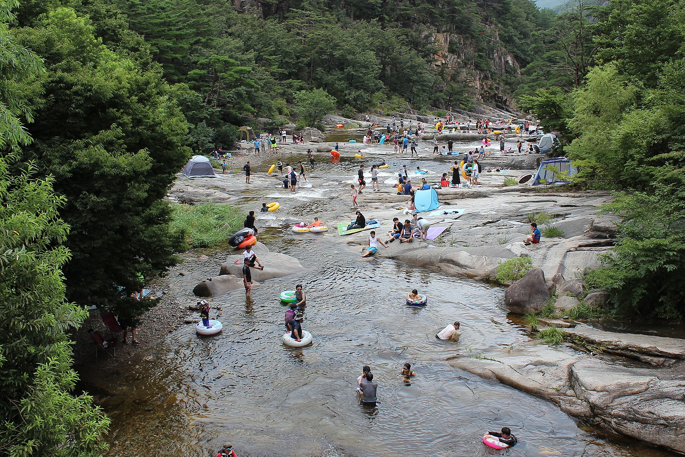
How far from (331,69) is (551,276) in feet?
202

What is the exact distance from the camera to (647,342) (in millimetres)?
12237

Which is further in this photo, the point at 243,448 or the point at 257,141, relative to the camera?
the point at 257,141

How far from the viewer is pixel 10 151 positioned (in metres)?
9.82

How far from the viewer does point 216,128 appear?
47.0 metres

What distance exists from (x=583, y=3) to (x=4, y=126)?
145 ft

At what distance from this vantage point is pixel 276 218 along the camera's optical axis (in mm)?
27577

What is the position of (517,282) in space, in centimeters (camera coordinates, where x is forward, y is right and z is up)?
(1692, 555, -169)

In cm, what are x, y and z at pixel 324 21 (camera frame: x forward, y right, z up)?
(7697, -247, 2978)

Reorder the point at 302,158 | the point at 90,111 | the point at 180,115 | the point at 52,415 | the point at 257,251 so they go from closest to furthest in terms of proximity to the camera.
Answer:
the point at 52,415 → the point at 90,111 → the point at 180,115 → the point at 257,251 → the point at 302,158

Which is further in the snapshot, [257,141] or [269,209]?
[257,141]

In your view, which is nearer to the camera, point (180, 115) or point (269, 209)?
point (180, 115)

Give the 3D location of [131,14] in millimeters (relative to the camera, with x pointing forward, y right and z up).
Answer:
(45661, -17573, 17896)

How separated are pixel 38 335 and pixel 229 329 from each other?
986 centimetres

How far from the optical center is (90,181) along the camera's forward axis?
1147 centimetres

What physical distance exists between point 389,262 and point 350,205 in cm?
900

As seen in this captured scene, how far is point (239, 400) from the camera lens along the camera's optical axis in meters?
12.2

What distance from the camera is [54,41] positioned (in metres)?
12.1

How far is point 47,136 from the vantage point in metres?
11.7

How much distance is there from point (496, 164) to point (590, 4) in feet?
83.9

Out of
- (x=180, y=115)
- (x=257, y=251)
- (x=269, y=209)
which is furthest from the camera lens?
(x=269, y=209)

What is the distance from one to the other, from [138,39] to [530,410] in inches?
1202

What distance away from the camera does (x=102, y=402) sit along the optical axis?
12.0m
